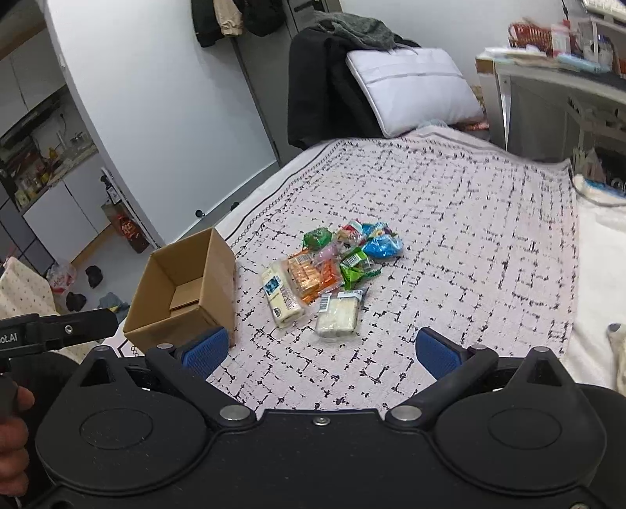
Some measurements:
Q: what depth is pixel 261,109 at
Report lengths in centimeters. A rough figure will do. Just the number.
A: 160
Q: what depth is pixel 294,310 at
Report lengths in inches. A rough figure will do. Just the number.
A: 15
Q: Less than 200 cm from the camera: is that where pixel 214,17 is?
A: Yes
